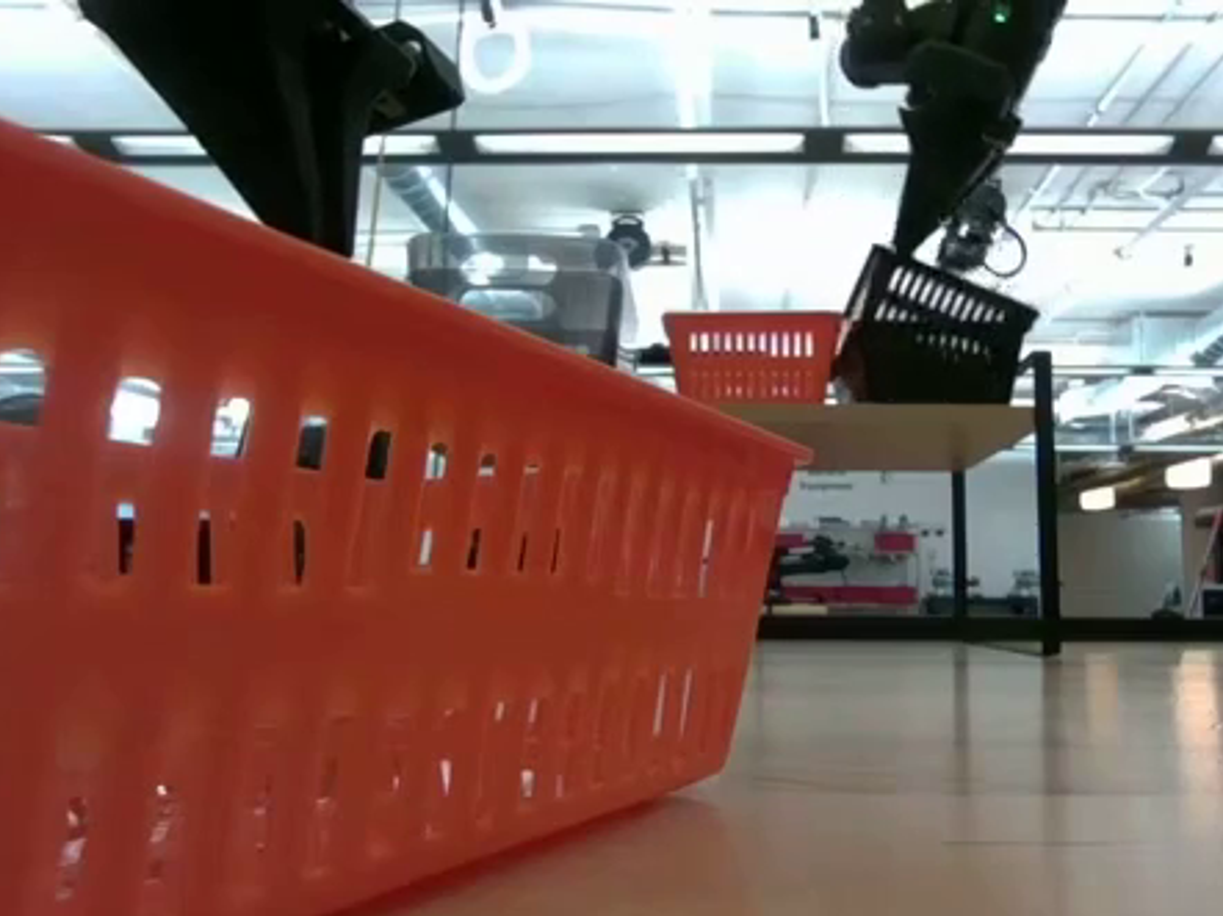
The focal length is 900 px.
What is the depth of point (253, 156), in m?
0.261
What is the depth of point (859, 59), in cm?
53.6
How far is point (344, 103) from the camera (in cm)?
29.0
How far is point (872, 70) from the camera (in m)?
0.560
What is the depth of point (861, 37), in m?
0.533
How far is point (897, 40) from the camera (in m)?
0.520
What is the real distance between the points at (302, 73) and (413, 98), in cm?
7.7
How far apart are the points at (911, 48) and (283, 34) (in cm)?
31.8
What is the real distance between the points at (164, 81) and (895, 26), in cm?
39.1
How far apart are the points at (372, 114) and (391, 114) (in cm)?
0.8
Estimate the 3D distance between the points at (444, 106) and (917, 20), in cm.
29.8
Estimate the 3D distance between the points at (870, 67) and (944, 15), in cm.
5.4
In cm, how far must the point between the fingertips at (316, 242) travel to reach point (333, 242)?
0.8
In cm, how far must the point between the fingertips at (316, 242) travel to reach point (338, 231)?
1.0
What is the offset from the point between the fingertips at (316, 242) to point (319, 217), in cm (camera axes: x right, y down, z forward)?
-0.2, -1.0, 0.7
